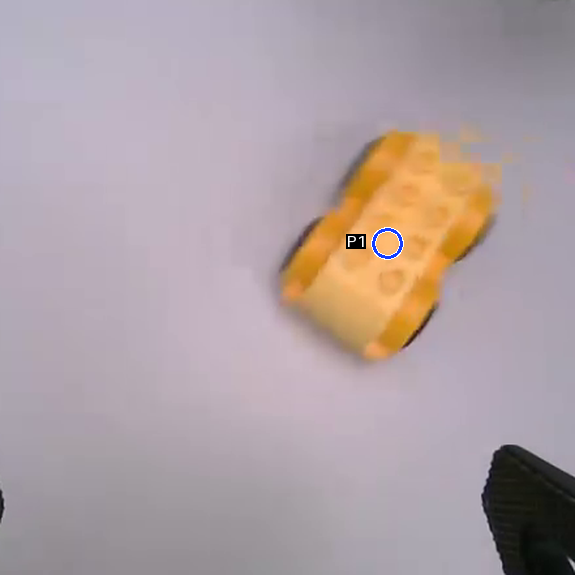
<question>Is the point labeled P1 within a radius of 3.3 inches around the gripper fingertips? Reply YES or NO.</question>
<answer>NO</answer>
